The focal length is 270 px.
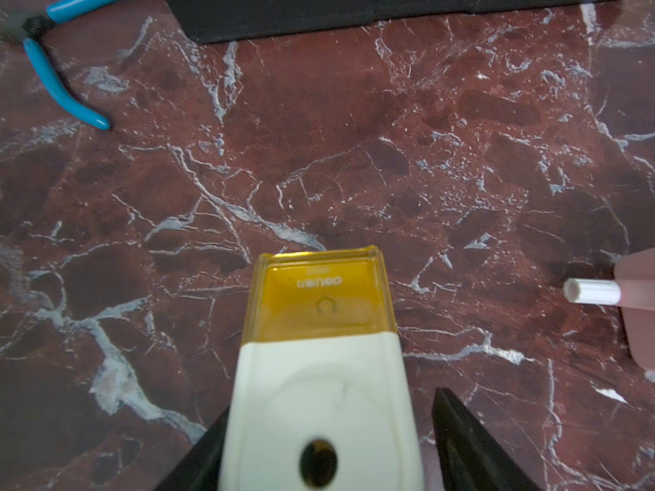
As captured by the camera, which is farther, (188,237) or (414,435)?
(188,237)

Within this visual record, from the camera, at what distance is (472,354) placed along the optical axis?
0.14 metres

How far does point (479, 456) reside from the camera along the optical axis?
0.06 m

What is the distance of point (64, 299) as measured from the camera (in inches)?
6.22

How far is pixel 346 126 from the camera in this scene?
176 millimetres

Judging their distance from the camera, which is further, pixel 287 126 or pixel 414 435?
pixel 287 126

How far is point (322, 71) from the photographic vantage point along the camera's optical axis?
0.19m

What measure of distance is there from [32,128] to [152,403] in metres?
0.18

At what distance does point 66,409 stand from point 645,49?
410mm

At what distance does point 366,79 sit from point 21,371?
247 millimetres

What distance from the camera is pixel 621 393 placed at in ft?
0.42

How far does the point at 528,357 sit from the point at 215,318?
165 mm

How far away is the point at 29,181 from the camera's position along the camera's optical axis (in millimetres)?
178

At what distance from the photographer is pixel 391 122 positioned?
0.575 feet

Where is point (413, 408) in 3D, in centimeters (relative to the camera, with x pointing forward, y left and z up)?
(13.4, -4.3, -7.5)

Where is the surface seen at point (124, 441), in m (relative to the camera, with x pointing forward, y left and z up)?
(0.139, 0.097, -0.088)

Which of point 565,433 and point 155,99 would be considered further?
point 155,99

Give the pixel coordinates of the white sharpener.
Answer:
(322, 370)
